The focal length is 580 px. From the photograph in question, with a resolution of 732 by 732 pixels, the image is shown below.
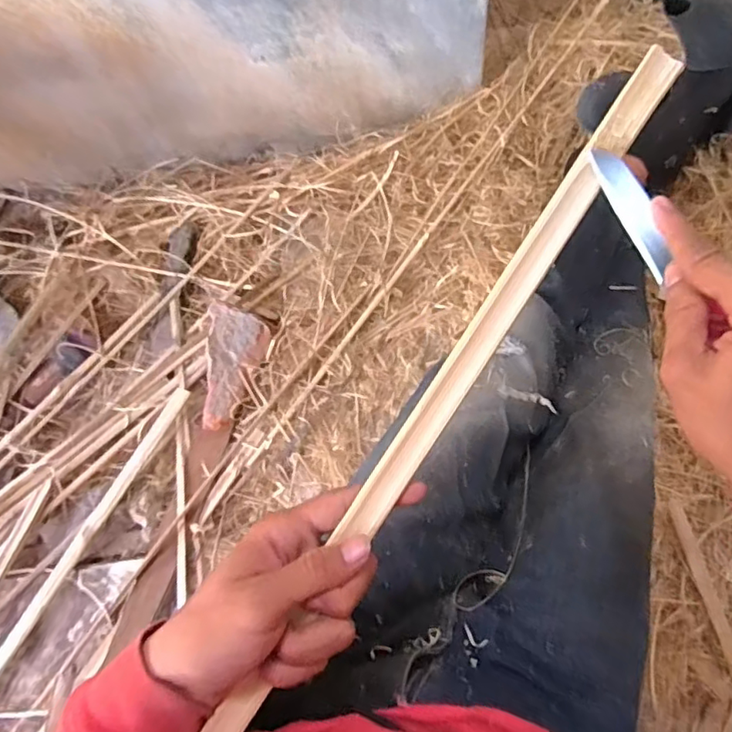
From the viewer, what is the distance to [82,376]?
961 millimetres

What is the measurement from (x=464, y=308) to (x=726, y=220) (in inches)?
17.89

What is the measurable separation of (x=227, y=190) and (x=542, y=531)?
771 mm

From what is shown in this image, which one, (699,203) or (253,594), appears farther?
(699,203)

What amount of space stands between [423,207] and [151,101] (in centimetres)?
44.6

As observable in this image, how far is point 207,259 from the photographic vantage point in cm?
99.2

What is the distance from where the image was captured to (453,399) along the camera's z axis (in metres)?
0.328

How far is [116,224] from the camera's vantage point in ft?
3.402

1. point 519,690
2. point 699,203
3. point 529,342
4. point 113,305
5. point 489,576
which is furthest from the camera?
point 113,305

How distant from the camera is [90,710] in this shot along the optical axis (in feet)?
1.100

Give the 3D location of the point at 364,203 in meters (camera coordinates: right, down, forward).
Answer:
(0.010, -0.269, 0.969)

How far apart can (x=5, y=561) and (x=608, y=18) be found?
4.117 feet

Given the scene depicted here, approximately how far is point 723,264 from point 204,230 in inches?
35.00

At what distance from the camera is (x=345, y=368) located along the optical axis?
0.895 m

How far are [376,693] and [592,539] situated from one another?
23.8 cm

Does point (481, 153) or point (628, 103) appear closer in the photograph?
point (628, 103)

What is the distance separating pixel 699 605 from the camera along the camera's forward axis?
700 millimetres

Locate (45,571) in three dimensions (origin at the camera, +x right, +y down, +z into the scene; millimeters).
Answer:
(-423, 282, 876)

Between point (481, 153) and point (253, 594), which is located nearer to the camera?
point (253, 594)

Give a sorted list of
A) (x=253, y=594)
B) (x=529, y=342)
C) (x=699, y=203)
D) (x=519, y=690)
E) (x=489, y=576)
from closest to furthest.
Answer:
1. (x=253, y=594)
2. (x=519, y=690)
3. (x=489, y=576)
4. (x=529, y=342)
5. (x=699, y=203)

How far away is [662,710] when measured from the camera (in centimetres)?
67.6

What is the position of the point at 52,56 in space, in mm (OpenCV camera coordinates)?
(-415, -426, 876)

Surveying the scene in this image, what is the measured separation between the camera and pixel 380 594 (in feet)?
1.562
